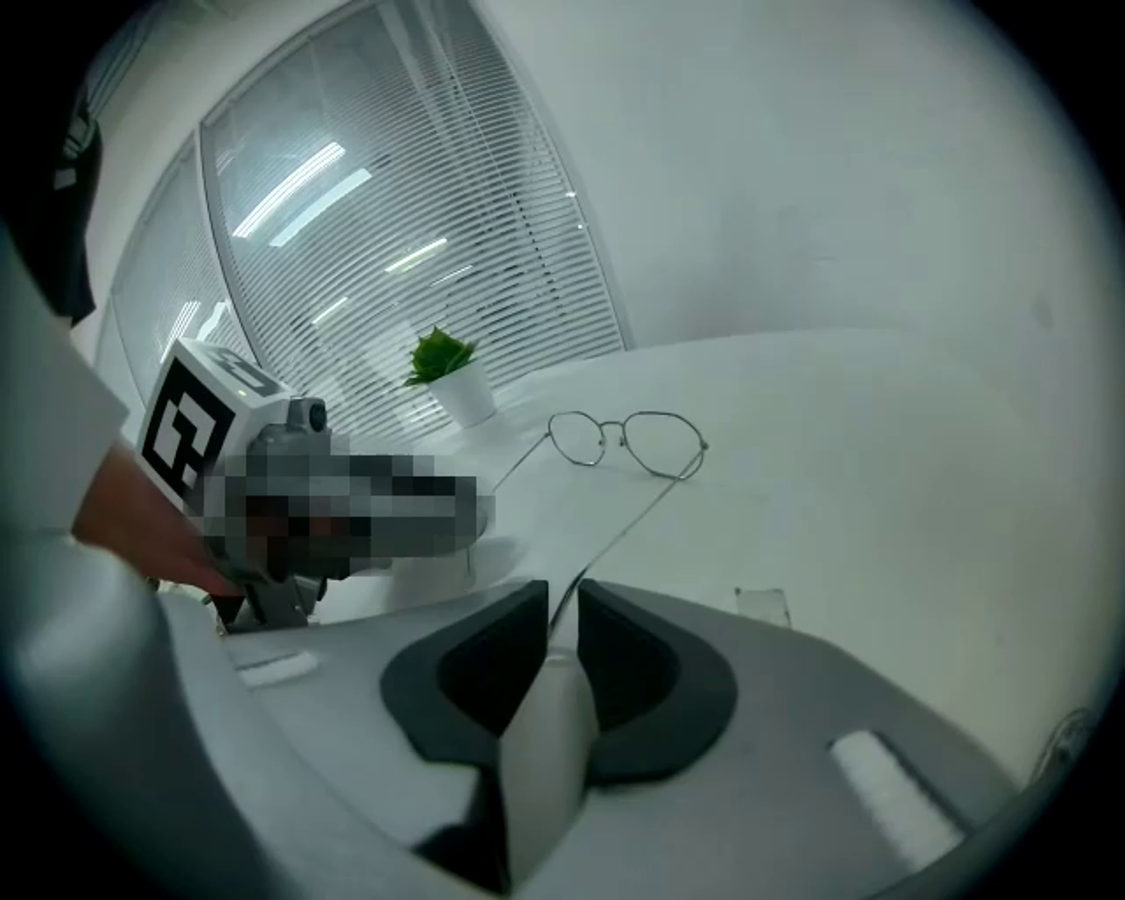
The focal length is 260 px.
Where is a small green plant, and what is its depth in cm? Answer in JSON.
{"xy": [440, 354], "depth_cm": 38.5}
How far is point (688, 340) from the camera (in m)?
0.719
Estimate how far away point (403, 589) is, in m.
0.167
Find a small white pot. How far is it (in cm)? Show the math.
Location: (463, 392)
Opposite edges: (445, 408), (487, 385)
Size in pixels = sqrt((487 - 445)^2 + (408 - 385)^2) = 48 px
Actual size: about 8.3 cm
Distance = focal length * actual size / size in pixels = 260 * 8.3 / 48 = 45.0 cm
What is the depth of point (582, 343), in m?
0.750
